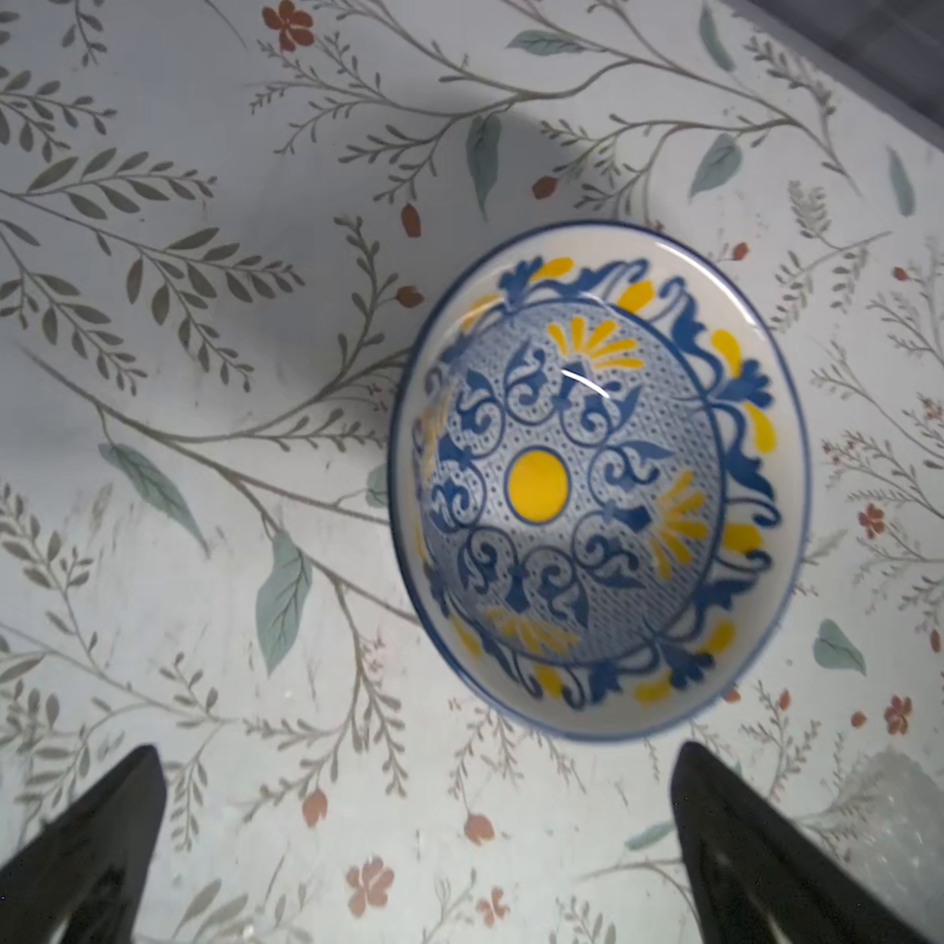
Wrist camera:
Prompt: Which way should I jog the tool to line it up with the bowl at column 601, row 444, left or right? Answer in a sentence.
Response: To bring the tool in line with the bowl at column 601, row 444, nudge it right.

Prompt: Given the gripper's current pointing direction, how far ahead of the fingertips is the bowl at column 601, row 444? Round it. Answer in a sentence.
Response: In the pointing direction, the distance still to close between the jaws and the bowl at column 601, row 444 is 11 cm.

